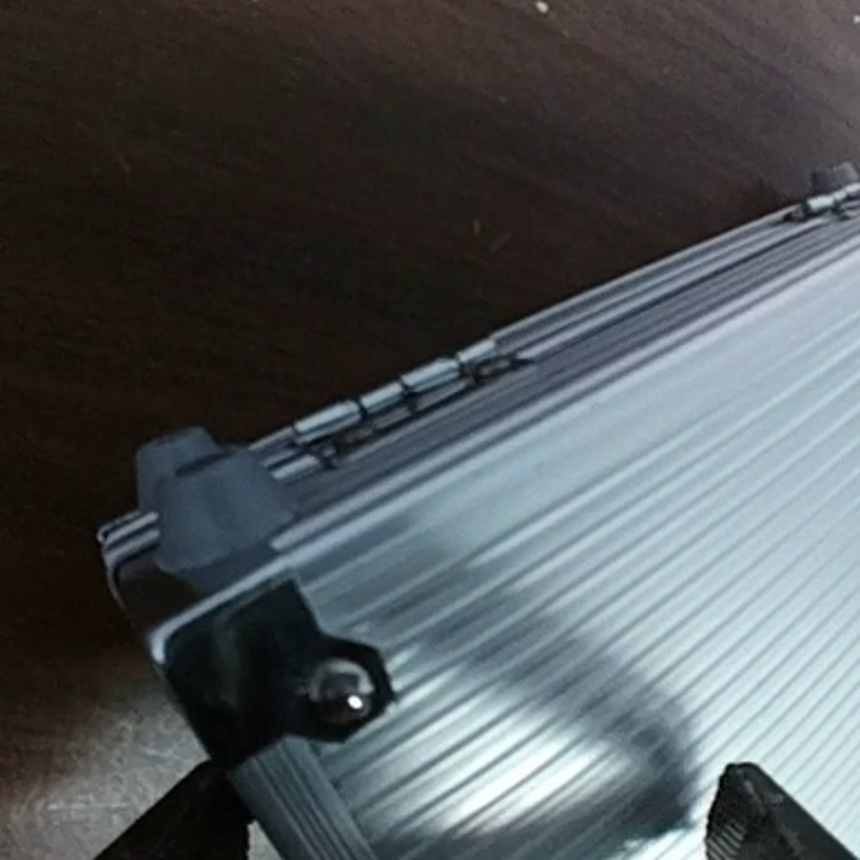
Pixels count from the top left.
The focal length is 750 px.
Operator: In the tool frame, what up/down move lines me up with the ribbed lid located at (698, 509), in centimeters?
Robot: Move the gripper 4.0 centimeters up.
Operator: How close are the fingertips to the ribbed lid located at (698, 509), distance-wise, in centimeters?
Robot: That's about 5.0 centimeters.
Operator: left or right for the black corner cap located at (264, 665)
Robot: Looks like left.
